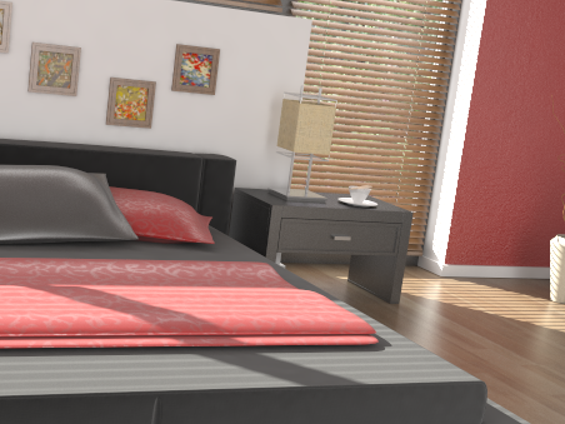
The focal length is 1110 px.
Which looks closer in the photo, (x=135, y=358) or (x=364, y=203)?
(x=135, y=358)

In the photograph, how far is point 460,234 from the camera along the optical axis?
226 inches

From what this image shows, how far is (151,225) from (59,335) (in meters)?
1.37

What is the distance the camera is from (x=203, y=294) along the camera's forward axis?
322 cm

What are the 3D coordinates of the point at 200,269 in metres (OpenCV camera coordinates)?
(-0.27, 0.19, 3.60)

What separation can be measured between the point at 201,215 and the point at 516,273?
220 centimetres

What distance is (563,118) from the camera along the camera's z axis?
5.88 m

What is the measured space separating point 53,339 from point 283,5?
293cm

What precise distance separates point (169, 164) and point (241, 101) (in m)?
0.50

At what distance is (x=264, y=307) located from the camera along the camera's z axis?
3.18 meters

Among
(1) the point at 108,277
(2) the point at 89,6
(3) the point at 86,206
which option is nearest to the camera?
(1) the point at 108,277

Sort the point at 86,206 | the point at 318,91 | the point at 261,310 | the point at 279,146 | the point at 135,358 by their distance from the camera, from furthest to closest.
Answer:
the point at 318,91, the point at 279,146, the point at 86,206, the point at 261,310, the point at 135,358

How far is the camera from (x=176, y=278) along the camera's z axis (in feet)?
11.4

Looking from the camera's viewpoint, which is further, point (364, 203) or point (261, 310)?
point (364, 203)

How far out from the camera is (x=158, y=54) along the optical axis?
15.5ft

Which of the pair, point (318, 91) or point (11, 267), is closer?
point (11, 267)

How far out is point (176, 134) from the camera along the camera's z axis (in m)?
4.85

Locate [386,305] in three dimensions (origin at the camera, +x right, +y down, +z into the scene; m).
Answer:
(0.47, 0.42, 4.93)

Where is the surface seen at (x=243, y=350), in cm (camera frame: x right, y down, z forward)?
(-10, 36, 290)

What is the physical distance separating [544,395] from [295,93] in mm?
1871

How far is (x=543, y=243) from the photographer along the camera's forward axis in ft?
19.7

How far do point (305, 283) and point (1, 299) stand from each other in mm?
1194

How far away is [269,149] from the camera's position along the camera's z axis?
5.05 meters
